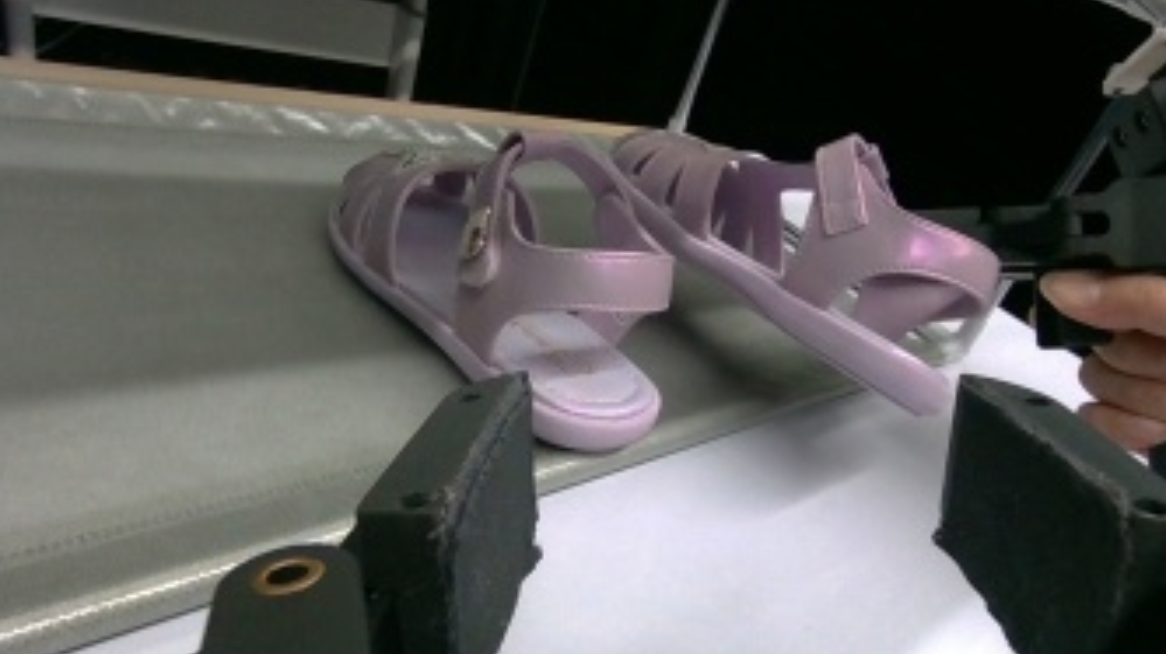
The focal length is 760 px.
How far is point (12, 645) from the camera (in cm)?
14.0
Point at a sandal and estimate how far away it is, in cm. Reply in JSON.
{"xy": [530, 306], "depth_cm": 21.9}
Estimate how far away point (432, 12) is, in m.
1.668
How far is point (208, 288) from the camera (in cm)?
24.5
